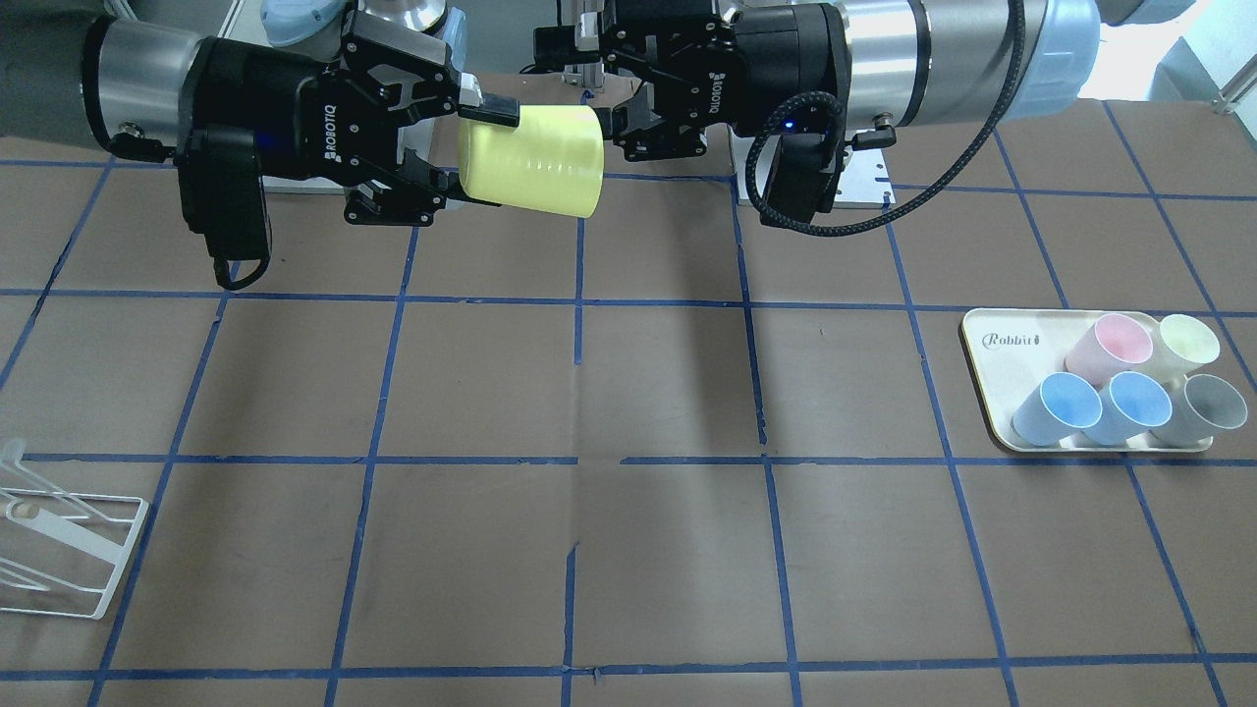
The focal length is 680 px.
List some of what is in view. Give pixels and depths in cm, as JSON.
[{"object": "cream rabbit tray", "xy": [1011, 352], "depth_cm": 95.4}, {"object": "grey plastic cup", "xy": [1201, 407], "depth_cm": 88.1}, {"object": "pale yellow plastic cup", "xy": [1180, 344], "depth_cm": 92.2}, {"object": "pink plastic cup", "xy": [1115, 345], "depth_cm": 92.0}]
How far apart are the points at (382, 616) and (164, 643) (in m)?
0.225
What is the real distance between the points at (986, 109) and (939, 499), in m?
0.574
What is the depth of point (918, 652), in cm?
76.0
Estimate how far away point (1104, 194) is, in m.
1.126
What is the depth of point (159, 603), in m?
0.744
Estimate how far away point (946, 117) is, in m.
0.420
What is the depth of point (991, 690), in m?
0.743
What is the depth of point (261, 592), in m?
0.762
